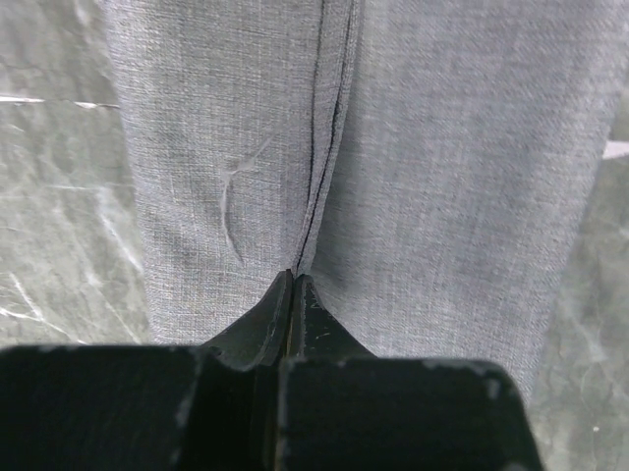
Q: If I'm looking through this camera, how far away is the spot at (336,89) (inches)? Number only.
A: 5
Q: So how far away from us is the spot at (462,179) in this picture (inches)? Number only.
A: 5
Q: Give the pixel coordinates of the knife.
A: No knife visible.
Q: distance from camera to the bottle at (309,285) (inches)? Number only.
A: Bottle not visible.
Q: Locate the grey napkin and estimate the distance from the camera (inches).
A: (462,177), 5 in
